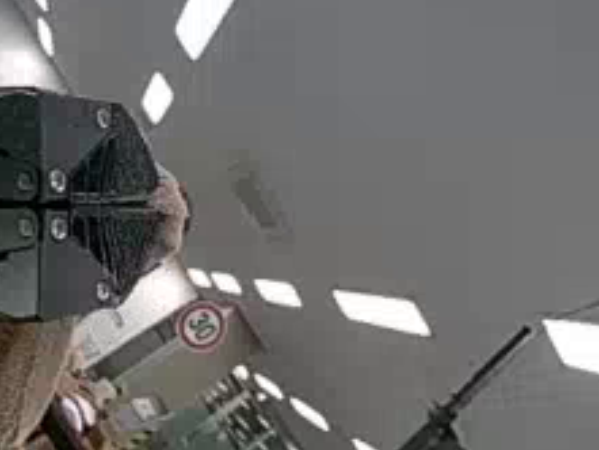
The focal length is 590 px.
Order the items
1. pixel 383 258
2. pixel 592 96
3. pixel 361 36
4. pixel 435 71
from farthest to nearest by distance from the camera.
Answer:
pixel 383 258 > pixel 361 36 > pixel 435 71 > pixel 592 96

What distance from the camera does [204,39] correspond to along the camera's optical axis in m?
4.405

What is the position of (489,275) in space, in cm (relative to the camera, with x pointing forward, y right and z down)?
(295.4, 97.8, 25.8)

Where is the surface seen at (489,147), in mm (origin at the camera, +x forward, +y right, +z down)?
(2442, 815, -331)

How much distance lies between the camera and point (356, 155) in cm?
350.8

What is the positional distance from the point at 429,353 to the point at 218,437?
6172mm

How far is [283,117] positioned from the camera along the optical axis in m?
4.100

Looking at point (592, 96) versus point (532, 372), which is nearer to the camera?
point (592, 96)

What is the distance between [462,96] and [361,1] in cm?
68.5

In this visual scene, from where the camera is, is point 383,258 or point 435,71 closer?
point 435,71

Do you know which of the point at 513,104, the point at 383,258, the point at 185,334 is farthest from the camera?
the point at 185,334

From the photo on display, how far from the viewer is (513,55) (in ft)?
6.765

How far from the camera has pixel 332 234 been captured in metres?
4.478

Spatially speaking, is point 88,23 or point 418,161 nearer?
point 418,161

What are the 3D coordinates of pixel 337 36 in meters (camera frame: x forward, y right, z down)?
(3.012, 0.202, -0.979)

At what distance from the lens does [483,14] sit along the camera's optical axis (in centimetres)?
208.8

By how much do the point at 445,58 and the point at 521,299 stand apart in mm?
1247

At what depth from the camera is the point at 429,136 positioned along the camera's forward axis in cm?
277.8

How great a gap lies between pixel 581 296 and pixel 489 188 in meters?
0.614

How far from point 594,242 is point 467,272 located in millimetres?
967

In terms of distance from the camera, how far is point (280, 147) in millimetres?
4436

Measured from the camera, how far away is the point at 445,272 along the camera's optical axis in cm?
332.6

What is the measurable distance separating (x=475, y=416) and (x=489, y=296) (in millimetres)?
1358
